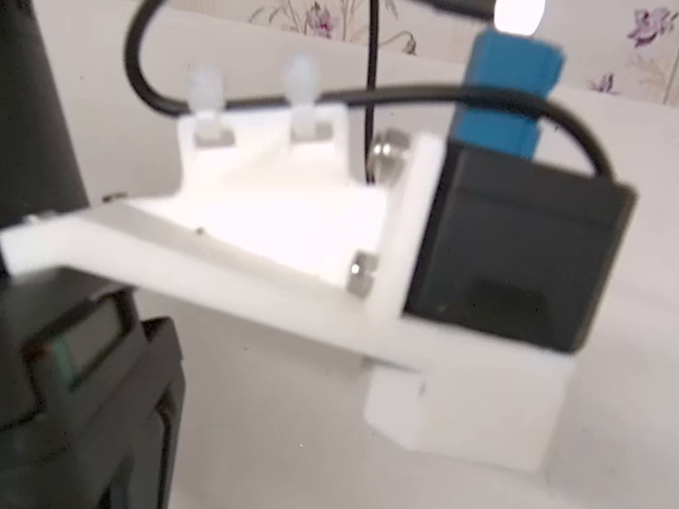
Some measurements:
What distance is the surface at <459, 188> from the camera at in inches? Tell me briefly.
Looks like 4.1 inches.
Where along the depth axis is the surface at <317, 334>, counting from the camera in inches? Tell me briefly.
Roughly 4.0 inches.
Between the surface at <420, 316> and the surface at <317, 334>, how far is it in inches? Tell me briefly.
Best guess: 0.6 inches.
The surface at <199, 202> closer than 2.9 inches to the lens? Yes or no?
no
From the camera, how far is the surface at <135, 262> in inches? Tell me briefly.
Depth: 3.8 inches.
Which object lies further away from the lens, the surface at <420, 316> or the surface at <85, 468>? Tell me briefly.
Probably the surface at <420, 316>.
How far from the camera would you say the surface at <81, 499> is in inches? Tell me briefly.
3.0 inches.
